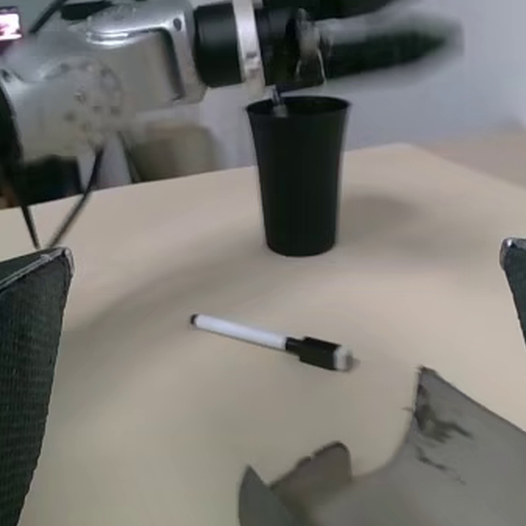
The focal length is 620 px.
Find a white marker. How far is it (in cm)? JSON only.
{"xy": [323, 355], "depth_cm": 35.3}
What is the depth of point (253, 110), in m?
0.510
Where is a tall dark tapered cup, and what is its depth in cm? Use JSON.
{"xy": [295, 216], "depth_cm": 48.6}
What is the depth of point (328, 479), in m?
0.262
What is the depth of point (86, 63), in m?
0.324
